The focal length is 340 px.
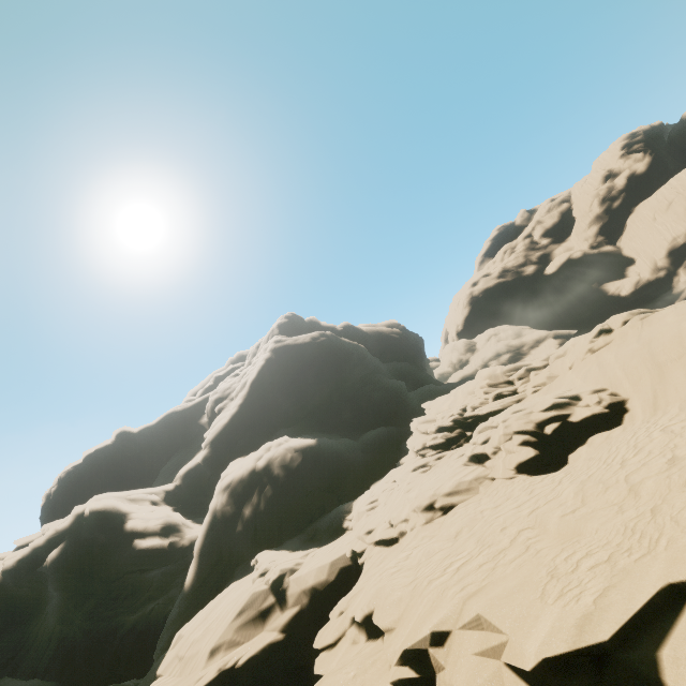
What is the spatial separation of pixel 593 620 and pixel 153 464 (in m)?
55.1

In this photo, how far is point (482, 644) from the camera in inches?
151

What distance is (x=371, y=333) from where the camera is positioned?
68000mm

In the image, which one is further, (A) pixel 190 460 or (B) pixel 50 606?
(A) pixel 190 460

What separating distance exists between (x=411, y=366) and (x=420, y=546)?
48.2 m

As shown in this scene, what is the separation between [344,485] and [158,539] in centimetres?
1309

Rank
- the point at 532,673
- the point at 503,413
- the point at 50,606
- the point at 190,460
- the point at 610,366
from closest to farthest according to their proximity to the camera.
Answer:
the point at 532,673
the point at 610,366
the point at 503,413
the point at 50,606
the point at 190,460

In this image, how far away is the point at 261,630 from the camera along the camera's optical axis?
14352mm

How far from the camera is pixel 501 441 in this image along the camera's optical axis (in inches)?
520

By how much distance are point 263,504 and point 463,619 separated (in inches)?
822

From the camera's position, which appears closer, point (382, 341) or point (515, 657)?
point (515, 657)

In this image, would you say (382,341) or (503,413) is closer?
(503,413)

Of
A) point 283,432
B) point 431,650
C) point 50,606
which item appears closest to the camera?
point 431,650

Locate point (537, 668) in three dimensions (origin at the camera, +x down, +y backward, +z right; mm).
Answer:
(2762, -2912, 1652)

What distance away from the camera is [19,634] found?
23891 millimetres

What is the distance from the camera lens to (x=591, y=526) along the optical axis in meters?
4.93

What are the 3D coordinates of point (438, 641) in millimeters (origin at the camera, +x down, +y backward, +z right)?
(3984, -4578, 1280)

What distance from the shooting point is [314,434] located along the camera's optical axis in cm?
3334

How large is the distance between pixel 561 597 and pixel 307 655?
46.6 ft

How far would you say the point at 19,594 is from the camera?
2573 centimetres

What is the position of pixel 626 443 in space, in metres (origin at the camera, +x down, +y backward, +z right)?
(2.30, -7.87, 6.51)

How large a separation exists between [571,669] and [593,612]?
495 millimetres

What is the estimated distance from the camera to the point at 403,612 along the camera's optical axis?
641 cm
